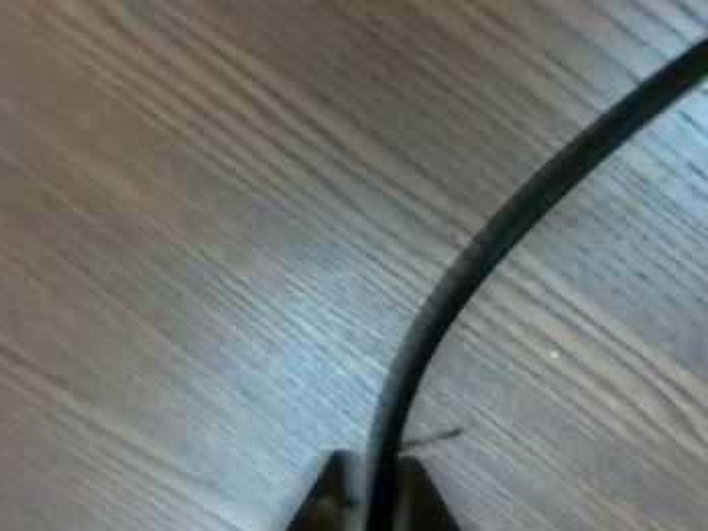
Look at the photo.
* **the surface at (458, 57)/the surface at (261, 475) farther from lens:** surface at (261, 475)
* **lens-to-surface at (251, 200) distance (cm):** 23
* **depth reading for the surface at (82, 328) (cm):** 27
